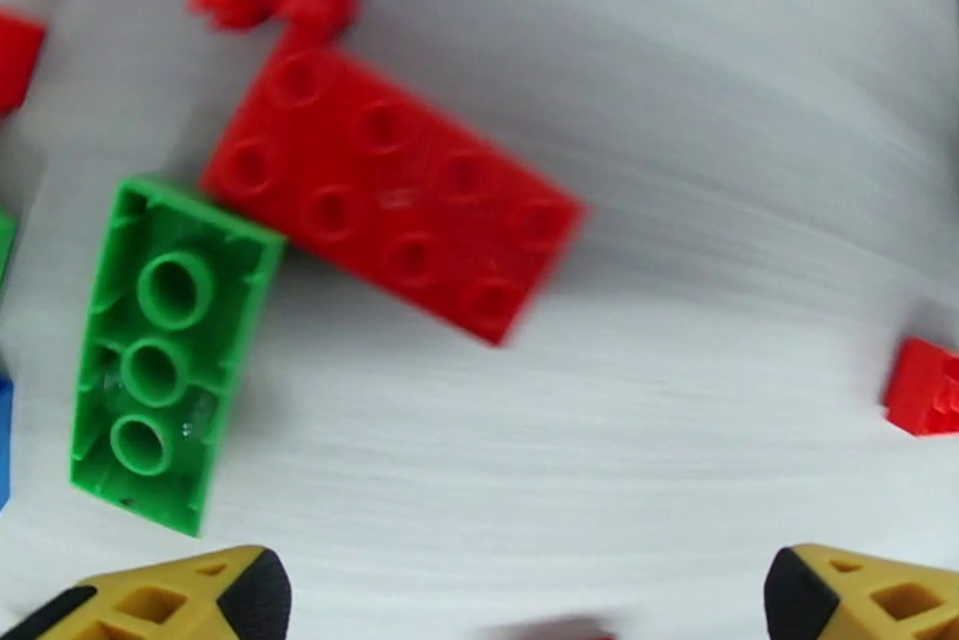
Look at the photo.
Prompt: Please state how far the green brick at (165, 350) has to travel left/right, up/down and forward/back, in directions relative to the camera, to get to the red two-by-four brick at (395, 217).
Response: right: 4.0 centimetres, up: 2.2 centimetres, forward: 0.9 centimetres

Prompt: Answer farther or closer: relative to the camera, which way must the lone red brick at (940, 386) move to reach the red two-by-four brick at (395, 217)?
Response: closer

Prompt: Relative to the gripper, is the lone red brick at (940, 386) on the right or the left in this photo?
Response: right

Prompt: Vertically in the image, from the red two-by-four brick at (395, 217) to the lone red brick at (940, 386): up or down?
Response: down

